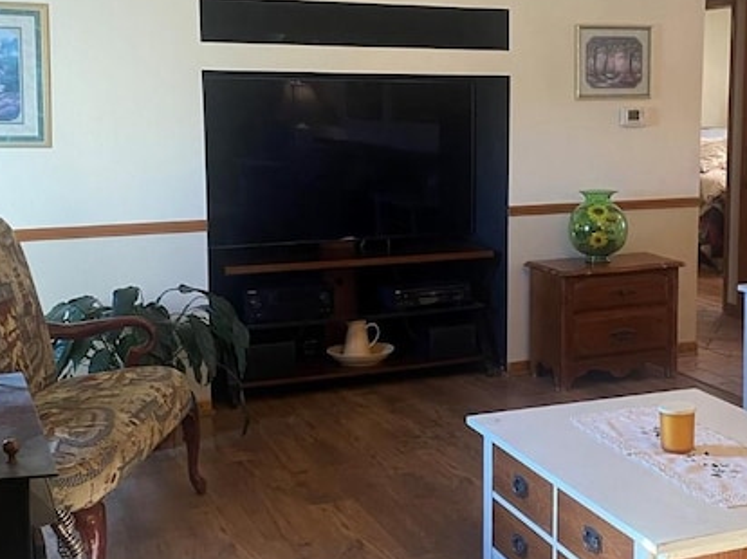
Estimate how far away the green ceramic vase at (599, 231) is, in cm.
541.0
